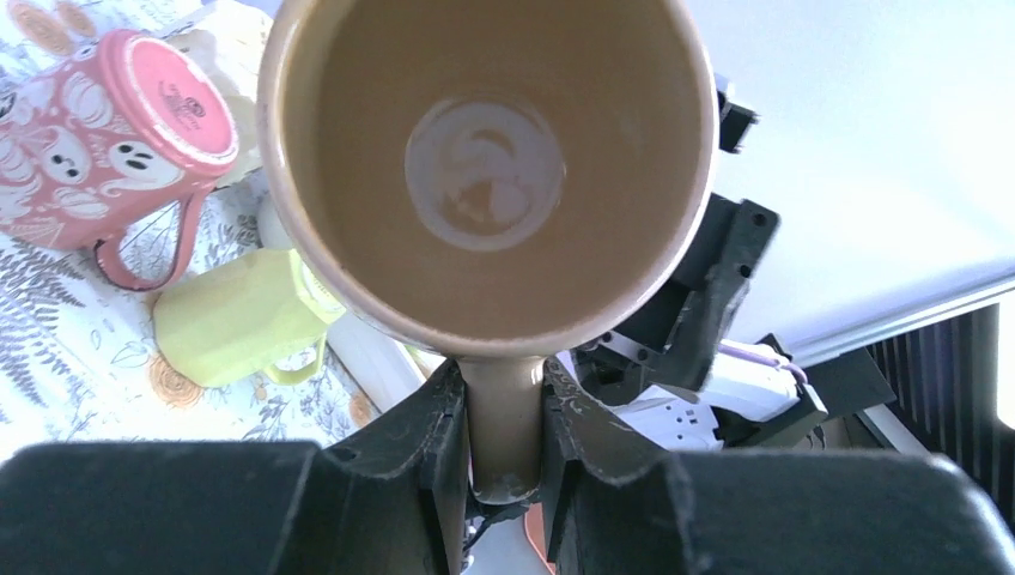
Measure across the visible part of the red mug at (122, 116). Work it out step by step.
Physical size ~ 13.5 cm
Opposite edges: (63, 249), (157, 40)
Size in pixels = sqrt((157 - 63)**2 + (249 - 40)**2) = 229 px
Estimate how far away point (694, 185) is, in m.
0.107
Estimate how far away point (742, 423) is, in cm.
52.1
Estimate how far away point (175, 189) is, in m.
0.293
